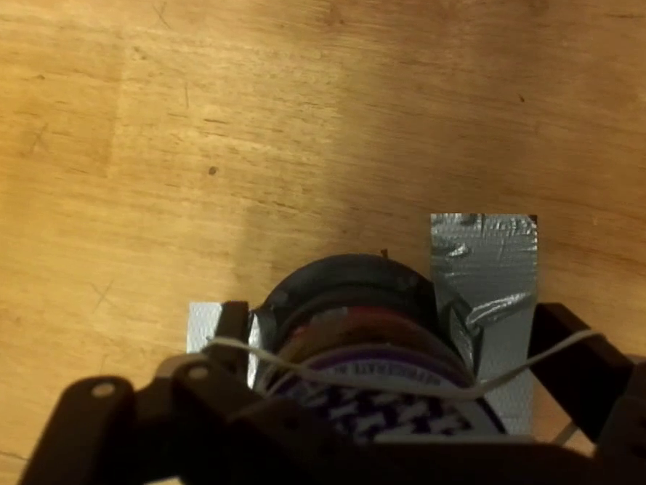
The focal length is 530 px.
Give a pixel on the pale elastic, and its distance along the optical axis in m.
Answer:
[368,385], 0.128 m

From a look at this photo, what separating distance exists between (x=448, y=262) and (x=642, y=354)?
3.75 inches

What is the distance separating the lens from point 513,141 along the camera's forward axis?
0.247m

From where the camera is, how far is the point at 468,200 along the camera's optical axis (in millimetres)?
249

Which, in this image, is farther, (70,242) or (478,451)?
(70,242)

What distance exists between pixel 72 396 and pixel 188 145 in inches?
6.69

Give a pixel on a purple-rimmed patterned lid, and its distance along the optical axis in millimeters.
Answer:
[384,410], 125 millimeters

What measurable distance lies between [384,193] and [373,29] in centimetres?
7.5

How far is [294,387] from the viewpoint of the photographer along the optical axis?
0.442 ft

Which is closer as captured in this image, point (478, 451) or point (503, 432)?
point (478, 451)

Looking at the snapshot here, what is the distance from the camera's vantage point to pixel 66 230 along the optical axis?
0.255 metres

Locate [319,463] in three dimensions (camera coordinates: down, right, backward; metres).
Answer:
(0.034, -0.001, -0.081)

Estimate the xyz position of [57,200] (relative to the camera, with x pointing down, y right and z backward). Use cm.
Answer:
(-2.1, -13.0, -25.5)

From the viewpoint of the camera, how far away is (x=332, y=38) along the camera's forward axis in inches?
9.77

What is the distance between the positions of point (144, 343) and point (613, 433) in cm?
21.3

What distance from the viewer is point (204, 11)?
0.250 metres

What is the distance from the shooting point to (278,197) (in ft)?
0.826

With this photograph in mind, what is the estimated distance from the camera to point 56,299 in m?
0.256

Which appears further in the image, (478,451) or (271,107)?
(271,107)
